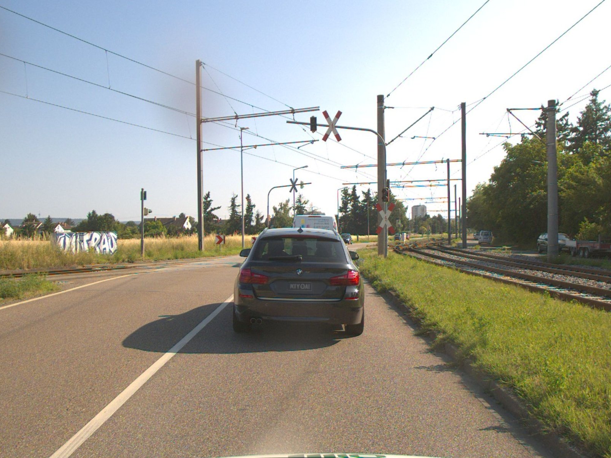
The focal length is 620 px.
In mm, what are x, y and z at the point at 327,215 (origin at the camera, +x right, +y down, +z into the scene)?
(829, -499, 23895)

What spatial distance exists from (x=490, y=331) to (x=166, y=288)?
945 cm

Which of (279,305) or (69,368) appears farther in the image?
(279,305)

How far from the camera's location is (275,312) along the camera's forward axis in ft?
25.7

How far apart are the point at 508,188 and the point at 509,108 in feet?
106

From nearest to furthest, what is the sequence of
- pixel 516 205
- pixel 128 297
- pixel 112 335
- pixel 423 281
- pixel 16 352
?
pixel 16 352
pixel 112 335
pixel 128 297
pixel 423 281
pixel 516 205

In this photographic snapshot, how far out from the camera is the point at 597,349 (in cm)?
608

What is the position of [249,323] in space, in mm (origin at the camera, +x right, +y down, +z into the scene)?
(-729, 1185, 8110)

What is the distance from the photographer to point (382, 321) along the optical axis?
10.1 metres

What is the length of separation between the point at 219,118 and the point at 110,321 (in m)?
26.6

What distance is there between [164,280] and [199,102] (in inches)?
814

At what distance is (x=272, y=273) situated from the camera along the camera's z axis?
7831 millimetres

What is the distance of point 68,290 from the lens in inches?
551

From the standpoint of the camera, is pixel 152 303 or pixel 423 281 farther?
pixel 423 281

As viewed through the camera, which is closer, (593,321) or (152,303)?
(593,321)

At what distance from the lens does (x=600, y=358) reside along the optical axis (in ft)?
18.5

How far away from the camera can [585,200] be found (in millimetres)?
36132

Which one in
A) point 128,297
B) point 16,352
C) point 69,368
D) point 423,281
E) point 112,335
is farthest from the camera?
point 423,281

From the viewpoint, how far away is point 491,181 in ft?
216

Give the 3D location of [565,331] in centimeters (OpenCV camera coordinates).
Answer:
(276, 103, 656)

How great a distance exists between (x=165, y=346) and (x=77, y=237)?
22.2 m

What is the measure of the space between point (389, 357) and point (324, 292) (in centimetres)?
112

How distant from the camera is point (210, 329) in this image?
29.6ft
